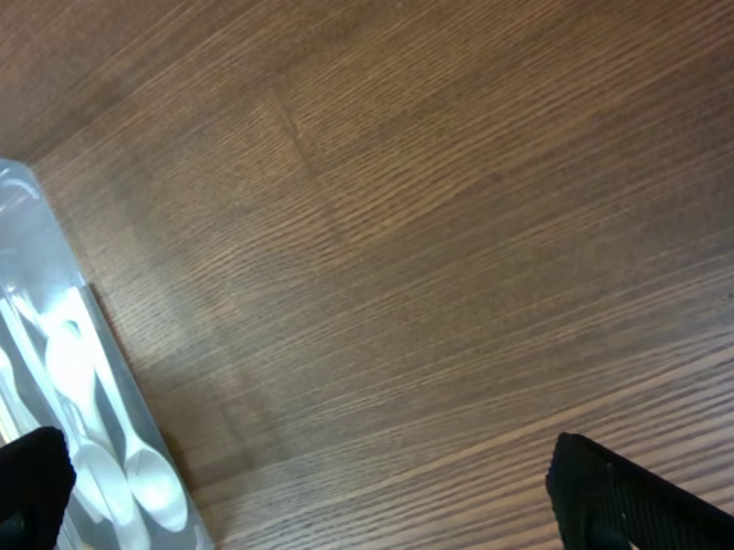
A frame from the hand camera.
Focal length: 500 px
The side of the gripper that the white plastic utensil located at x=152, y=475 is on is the left.
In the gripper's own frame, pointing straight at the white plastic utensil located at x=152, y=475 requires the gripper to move down.
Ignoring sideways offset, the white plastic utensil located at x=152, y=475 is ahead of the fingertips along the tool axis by 15.8cm.
